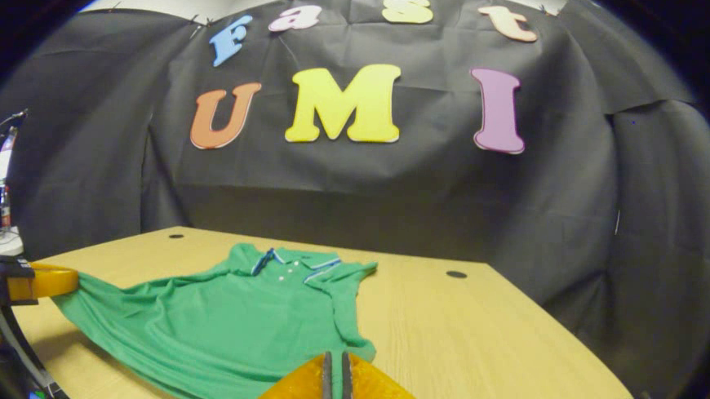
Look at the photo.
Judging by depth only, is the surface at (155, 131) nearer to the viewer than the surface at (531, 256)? no
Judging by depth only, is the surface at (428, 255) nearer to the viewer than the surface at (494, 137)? no
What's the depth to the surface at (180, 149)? 86.5 cm
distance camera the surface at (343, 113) 78.9 cm
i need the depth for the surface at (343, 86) 79.6 cm
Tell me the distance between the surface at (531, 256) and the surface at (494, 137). 41.5 cm
